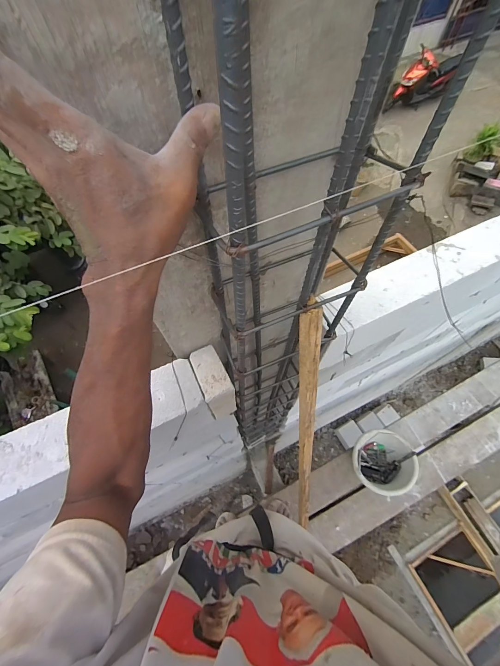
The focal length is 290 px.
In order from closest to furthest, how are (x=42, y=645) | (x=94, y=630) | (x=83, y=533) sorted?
(x=42, y=645) < (x=94, y=630) < (x=83, y=533)

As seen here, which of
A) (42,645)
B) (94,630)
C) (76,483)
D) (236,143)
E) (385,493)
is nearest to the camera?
(236,143)

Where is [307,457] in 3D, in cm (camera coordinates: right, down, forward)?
(12.6, 27.3, 63.8)

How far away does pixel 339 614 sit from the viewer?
0.267 meters

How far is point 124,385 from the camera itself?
254 millimetres

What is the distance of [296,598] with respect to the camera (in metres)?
0.286

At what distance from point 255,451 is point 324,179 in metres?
1.531

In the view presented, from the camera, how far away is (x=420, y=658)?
0.200m

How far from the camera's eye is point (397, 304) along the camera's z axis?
0.579 metres

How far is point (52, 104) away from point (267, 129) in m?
0.171

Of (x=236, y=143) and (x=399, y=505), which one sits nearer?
(x=236, y=143)

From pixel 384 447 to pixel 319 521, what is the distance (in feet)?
1.483

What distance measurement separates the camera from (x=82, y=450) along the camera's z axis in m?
0.279

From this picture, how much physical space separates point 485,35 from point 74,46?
24.7cm

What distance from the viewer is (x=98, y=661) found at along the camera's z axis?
19.6cm

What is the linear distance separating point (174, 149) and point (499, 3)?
0.206 m

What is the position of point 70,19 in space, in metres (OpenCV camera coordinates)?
(-0.101, -0.176, 0.163)

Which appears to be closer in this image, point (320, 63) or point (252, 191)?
point (320, 63)

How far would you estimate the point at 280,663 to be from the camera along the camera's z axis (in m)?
0.221

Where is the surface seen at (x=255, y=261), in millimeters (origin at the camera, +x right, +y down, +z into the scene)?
(8, -95, 385)

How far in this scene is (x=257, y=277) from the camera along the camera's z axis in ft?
1.375
